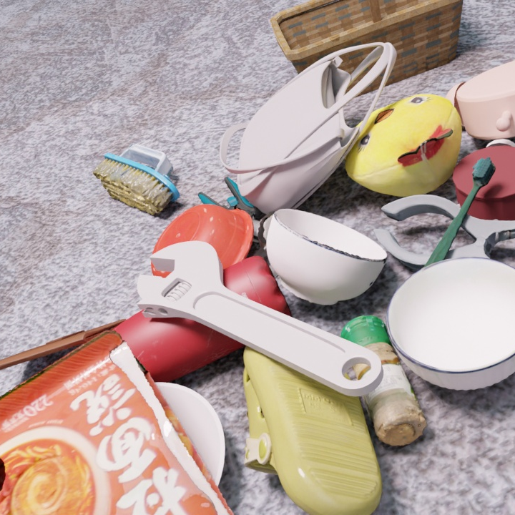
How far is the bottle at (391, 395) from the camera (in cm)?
53.1
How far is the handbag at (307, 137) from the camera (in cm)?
74.2
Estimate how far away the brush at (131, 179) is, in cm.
84.7
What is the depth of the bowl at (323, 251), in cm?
61.8
